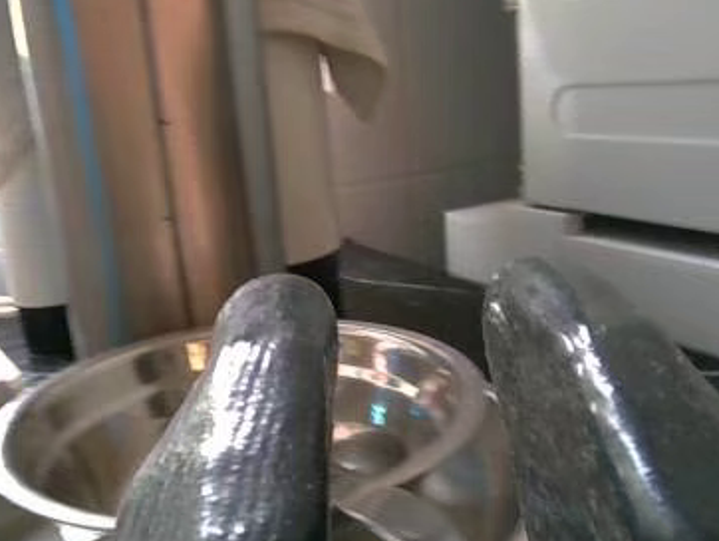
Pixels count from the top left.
<question>closer one? the surface at (181, 8) / the surface at (598, 486)
Answer in a sentence.</question>
<answer>It's the surface at (598, 486).</answer>
<question>Say the depth of the surface at (10, 466). Give it in millimetres. Tell me briefly.</question>
<answer>201 millimetres, roughly.</answer>
<question>please estimate depth for the surface at (199, 428)
Give it in millimetres. Tell me briefly.</question>
<answer>Maybe 65 millimetres.</answer>
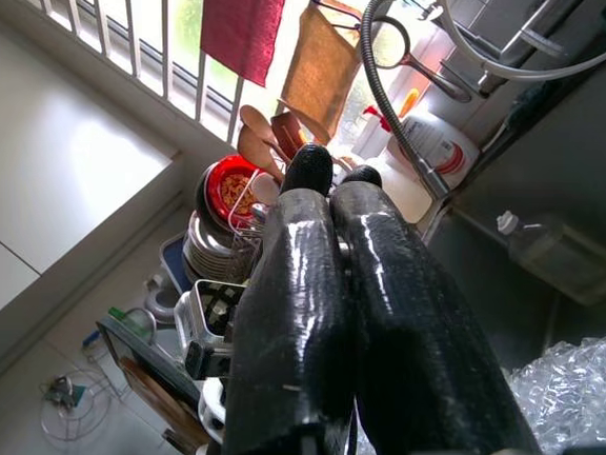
<question>closer one? the surface at (507, 11) / the surface at (396, 229)
Answer in a sentence.</question>
<answer>It's the surface at (396, 229).</answer>
<question>Say the depth of the surface at (38, 151). Give it in millimetres. Tell me briefly.</question>
<answer>1017 millimetres, roughly.</answer>
<question>please estimate depth for the surface at (71, 235)
Give it in millimetres. Tell me briefly.</question>
<answer>Maybe 956 millimetres.</answer>
